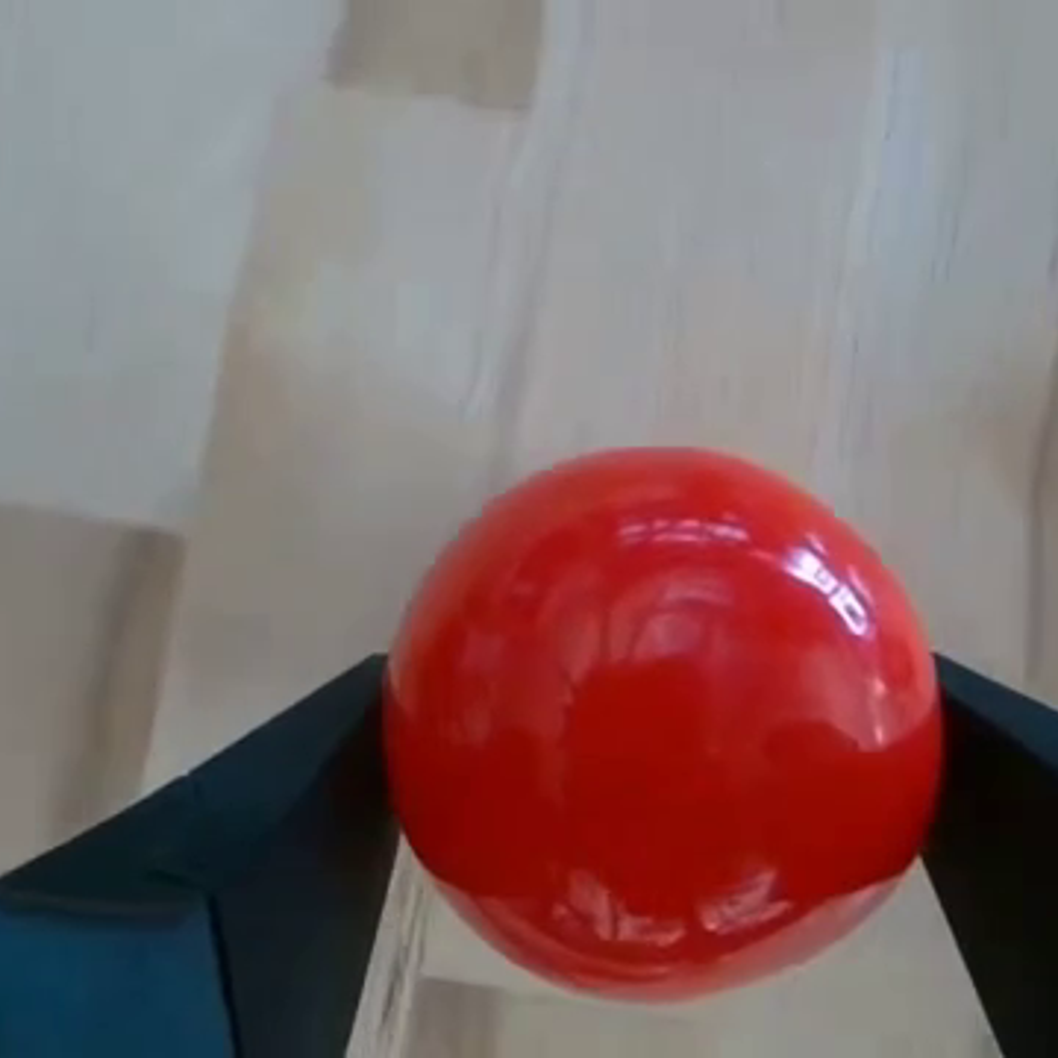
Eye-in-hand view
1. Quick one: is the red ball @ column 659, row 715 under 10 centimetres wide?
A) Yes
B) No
A) Yes
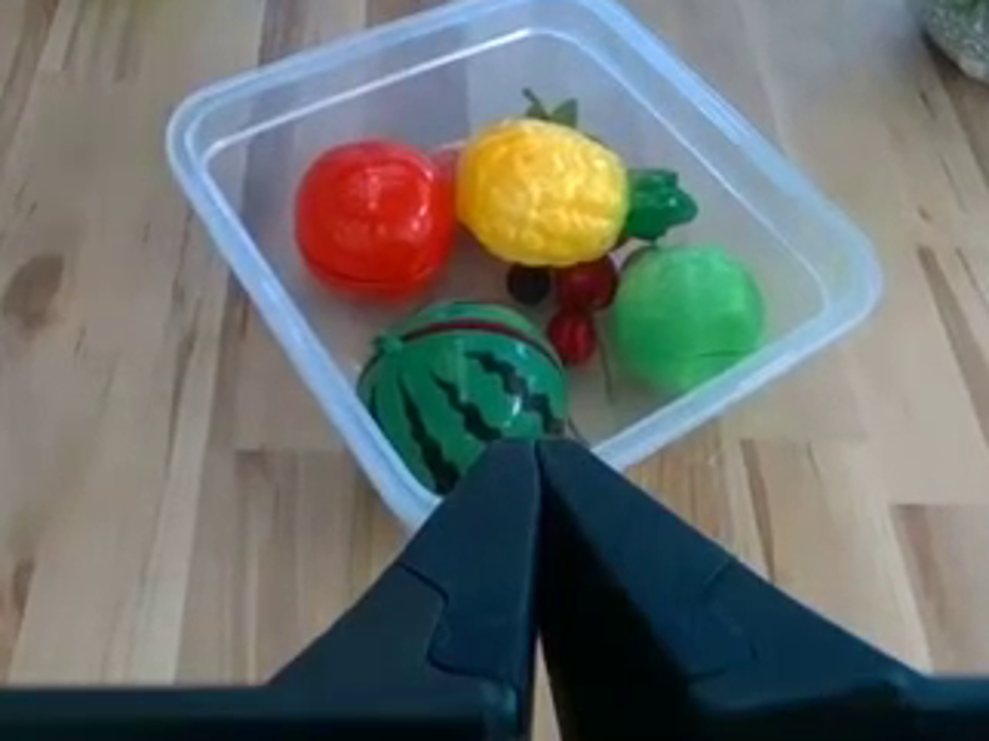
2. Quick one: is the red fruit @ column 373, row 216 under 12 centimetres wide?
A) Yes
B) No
A) Yes
